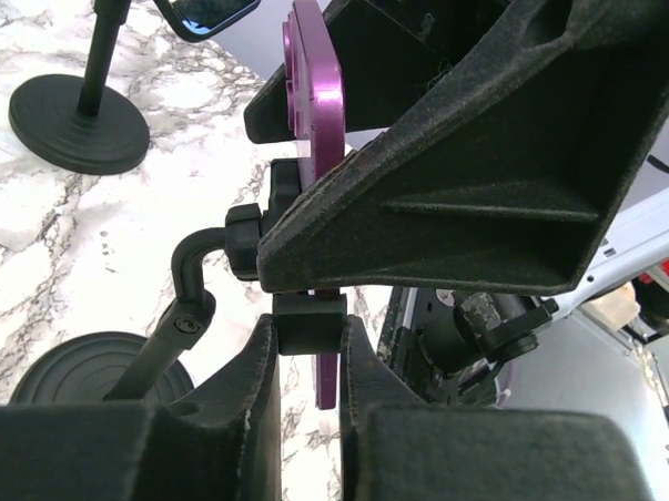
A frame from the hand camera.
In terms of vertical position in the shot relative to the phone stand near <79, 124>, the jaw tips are further down.
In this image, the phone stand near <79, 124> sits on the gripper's left.
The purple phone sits 84 mm from the gripper's fingertips.
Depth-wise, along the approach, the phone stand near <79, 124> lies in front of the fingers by 262 mm.
